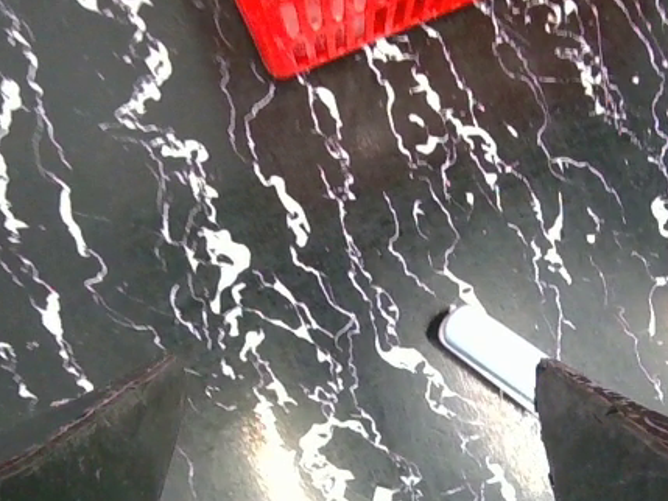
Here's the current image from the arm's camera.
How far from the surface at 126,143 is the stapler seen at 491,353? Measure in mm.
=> about 289 millimetres
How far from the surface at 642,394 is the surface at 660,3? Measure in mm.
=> about 293 millimetres
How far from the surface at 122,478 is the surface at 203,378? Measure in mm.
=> about 305 millimetres
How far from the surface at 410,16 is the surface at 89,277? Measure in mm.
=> about 284 millimetres
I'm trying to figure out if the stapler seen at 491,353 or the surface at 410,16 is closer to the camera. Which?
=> the stapler seen at 491,353
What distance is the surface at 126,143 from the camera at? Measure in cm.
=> about 44.1 centimetres
